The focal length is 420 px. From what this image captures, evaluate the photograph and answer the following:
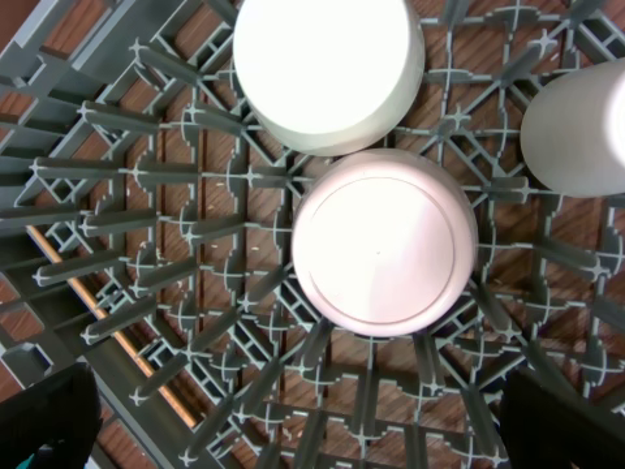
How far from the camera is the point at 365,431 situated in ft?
0.899

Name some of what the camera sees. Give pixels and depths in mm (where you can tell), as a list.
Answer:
- white cup (621,117): 185 mm
- upturned white bowl (328,65): 228 mm
- grey dish rack (81,235)
- upturned pink bowl (382,241): 231 mm

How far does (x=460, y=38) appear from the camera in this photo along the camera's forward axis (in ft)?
0.968

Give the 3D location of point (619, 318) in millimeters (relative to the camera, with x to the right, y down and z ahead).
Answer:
(185, 51, 259)

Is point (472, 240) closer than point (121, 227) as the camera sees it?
Yes

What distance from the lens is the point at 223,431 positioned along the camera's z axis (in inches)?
13.94

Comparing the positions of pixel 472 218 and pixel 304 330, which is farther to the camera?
pixel 304 330

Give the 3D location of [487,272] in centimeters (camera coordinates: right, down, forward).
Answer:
(12.3, 2.7, 30.1)

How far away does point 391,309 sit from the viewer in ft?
0.774

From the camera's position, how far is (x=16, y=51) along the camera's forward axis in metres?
0.258

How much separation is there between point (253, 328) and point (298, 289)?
5.2 centimetres

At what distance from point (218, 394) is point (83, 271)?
0.484ft

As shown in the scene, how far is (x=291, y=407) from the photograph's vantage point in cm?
34.8

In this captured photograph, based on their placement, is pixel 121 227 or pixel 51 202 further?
pixel 51 202

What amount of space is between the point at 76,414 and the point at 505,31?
1.056 feet

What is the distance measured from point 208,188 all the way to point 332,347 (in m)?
0.164

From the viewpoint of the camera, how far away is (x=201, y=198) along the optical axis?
0.344 meters

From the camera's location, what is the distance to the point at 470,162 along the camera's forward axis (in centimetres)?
29.5
